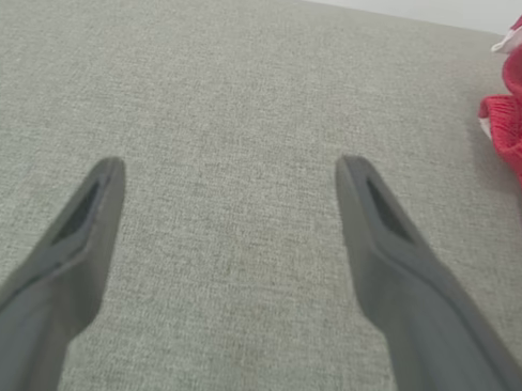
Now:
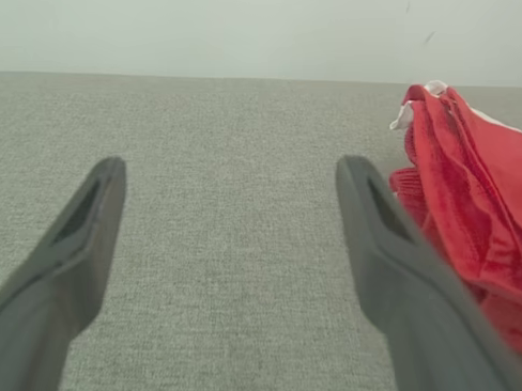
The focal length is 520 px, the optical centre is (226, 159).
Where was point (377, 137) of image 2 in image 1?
[466, 68]
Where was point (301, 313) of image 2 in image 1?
hidden
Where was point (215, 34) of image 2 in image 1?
out of view
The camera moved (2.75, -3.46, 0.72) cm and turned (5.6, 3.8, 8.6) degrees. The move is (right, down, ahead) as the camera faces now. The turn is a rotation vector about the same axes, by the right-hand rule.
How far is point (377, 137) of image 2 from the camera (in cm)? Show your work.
In image 1: (466, 68)
Lens distortion: small
With the camera's turn undone = (466, 68) rotated by (-5.6, -3.8, -8.6) degrees = (411, 90)
Disparity in y = 90 - 137 = -47 px
Pixels from centre = 90 - 159 = -69 px
Depth = (focal length * move down - pixels from centre * move ahead) / disparity = (520 * (-3.46) - (-69) * 0.72) / (-47) = (-1799.2 - (-49.68)) / (-47) = -1749.52 / (-47) = 37.2 cm
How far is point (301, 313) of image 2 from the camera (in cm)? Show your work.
In image 1: hidden, so can't triangulate
Depth ~ 23.6 cm
